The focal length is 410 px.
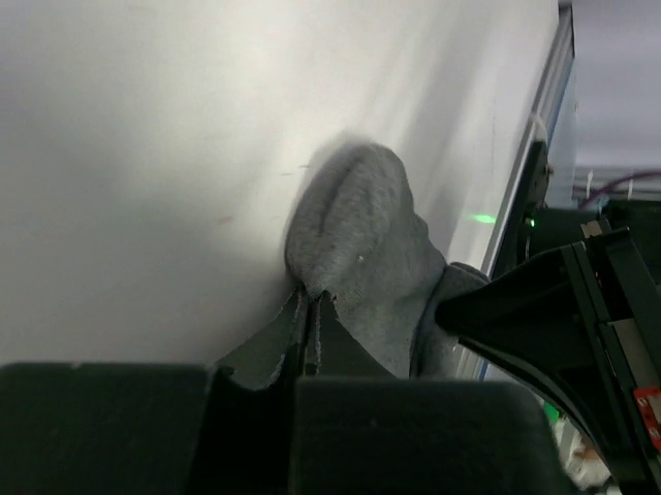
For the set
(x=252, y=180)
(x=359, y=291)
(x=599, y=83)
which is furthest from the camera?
(x=599, y=83)

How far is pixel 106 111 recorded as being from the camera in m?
0.091

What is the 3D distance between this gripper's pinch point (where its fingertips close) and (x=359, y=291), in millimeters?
27

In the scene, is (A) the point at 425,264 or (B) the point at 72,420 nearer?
(B) the point at 72,420

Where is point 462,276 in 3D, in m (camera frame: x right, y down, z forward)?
(0.081, 0.016, 0.245)

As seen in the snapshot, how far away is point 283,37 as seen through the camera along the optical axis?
0.423 feet

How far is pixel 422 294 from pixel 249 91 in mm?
154

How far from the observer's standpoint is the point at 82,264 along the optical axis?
9.1cm

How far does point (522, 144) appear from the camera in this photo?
381mm

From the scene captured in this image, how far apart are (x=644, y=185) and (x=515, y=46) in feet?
1.447

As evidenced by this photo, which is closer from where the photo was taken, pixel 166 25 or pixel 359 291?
pixel 166 25

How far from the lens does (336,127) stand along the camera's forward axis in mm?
156

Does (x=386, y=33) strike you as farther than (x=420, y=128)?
No

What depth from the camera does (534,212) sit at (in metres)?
0.371

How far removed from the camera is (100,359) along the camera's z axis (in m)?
0.097

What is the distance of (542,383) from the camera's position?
0.618 ft

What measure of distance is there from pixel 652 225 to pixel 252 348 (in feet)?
1.107

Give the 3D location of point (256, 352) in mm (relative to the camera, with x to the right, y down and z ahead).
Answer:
(-15, 22, 86)

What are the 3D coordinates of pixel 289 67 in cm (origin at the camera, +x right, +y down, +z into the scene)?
(-1.3, -6.1, 13.3)

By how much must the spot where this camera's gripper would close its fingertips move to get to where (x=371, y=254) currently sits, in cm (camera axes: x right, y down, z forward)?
(2.3, -1.6, 1.9)

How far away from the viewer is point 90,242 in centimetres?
9.2

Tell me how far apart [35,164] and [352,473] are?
3.46 inches

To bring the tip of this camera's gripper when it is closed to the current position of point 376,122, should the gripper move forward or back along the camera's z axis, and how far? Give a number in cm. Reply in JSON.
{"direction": "forward", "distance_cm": 2.9}

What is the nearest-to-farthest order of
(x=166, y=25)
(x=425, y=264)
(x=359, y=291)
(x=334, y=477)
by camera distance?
(x=334, y=477) → (x=166, y=25) → (x=359, y=291) → (x=425, y=264)

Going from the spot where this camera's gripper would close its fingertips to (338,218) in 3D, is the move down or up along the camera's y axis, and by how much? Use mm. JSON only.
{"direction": "up", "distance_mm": 30}
